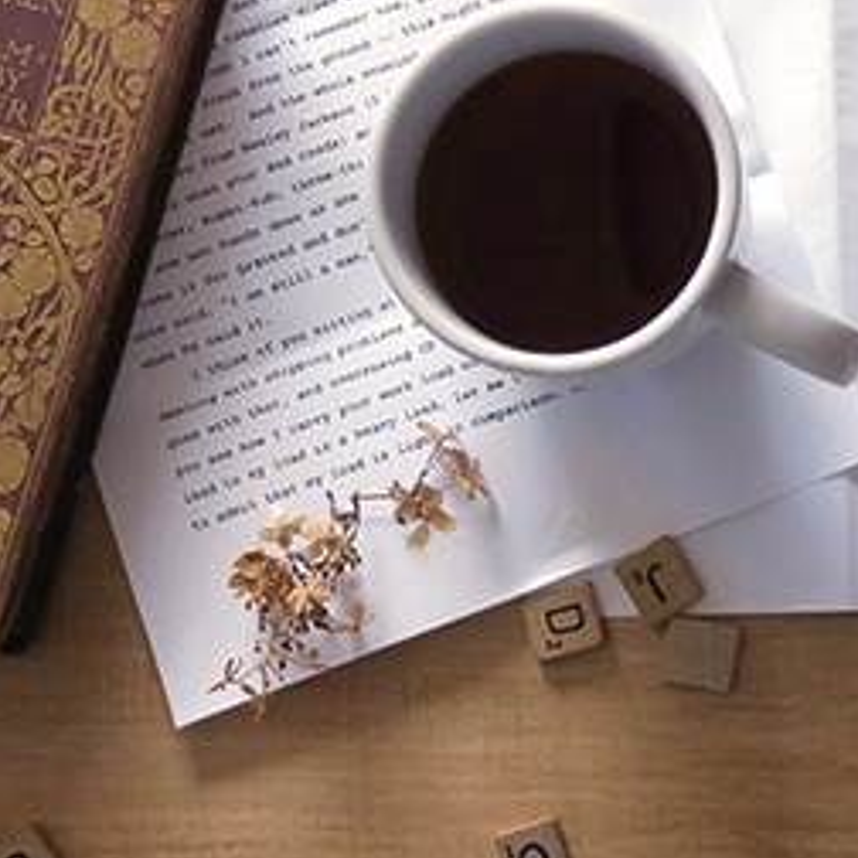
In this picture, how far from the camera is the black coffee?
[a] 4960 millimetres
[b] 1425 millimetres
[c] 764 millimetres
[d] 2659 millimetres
[c]
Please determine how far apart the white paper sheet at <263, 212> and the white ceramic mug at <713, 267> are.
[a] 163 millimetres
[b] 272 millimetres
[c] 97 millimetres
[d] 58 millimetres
[a]
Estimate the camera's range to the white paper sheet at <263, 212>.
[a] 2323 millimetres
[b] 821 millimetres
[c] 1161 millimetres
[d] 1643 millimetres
[b]
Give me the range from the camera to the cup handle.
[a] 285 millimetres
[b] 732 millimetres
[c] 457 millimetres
[b]
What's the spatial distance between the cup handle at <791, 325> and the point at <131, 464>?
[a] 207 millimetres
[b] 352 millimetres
[a]
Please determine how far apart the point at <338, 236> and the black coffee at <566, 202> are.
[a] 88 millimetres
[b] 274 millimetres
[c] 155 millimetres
[a]
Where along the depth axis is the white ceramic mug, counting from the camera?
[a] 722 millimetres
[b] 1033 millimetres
[a]
